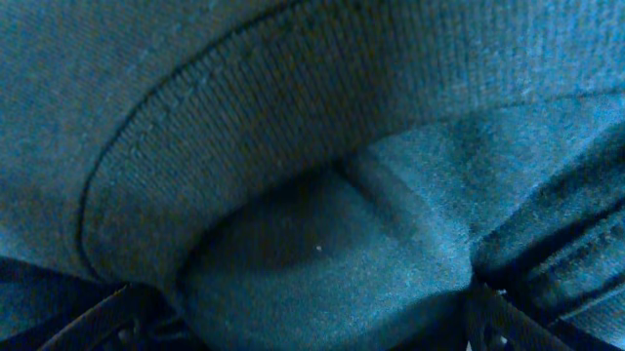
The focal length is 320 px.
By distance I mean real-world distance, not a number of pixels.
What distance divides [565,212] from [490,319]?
0.109 feet

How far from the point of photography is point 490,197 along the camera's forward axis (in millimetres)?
77

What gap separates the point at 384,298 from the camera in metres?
0.082

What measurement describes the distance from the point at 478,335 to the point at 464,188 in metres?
0.043

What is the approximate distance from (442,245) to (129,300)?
0.080 meters

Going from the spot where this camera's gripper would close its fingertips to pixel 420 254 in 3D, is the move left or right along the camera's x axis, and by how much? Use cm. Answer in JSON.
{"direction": "right", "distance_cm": 2.8}

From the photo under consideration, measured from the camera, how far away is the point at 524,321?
2.75 inches

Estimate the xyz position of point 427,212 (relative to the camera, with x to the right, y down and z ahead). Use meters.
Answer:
(0.028, 0.009, 0.077)

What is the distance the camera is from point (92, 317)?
0.219 feet

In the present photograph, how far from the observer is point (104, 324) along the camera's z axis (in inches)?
2.75

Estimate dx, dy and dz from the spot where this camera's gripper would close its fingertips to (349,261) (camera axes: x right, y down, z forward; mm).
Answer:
(10, -13, -18)

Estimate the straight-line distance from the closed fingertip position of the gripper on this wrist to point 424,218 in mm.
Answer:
41

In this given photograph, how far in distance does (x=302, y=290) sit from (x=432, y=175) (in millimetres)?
42

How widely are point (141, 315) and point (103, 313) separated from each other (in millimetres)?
15

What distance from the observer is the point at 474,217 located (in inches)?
3.14

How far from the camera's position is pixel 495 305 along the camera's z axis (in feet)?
0.259

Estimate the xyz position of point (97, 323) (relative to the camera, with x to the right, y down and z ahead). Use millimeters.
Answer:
(-47, 32, 68)

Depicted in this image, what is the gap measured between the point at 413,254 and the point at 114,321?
0.239ft

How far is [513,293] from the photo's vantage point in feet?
0.278

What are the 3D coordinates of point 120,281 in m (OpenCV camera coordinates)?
(-0.050, 0.027, 0.082)

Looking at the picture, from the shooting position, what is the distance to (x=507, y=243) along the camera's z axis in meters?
0.084
